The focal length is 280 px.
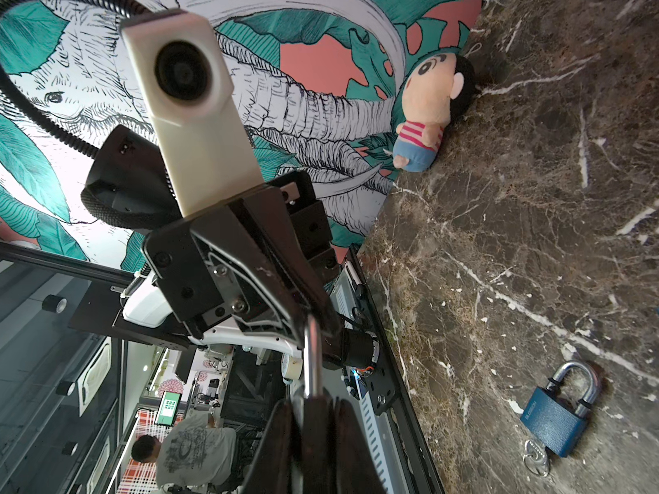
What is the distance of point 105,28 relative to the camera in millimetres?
483

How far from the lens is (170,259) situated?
0.135 metres

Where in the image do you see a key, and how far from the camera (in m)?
(535, 459), 0.252 m

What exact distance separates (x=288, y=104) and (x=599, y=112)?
1.594ft

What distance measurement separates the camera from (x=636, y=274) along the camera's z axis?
0.765 feet

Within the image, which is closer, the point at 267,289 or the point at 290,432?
the point at 290,432

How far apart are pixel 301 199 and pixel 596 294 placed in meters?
0.264

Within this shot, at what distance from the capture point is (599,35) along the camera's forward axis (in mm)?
316

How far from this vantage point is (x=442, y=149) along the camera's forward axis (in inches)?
20.10

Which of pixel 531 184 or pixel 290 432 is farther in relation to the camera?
pixel 531 184

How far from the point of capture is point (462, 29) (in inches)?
22.77

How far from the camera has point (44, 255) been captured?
26.40 inches

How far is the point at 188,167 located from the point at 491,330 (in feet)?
1.131

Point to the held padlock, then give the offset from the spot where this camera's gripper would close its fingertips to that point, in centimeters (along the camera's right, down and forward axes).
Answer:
(313, 359), offset (0.3, -2.0, -0.7)

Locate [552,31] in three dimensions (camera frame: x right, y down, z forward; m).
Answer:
(0.270, -0.247, 0.371)

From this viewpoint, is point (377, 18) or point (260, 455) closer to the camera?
point (260, 455)

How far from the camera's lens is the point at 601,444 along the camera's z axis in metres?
0.221

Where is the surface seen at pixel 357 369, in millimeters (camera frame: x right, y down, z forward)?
(49, 214, 516)

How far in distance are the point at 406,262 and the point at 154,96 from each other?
0.469 metres
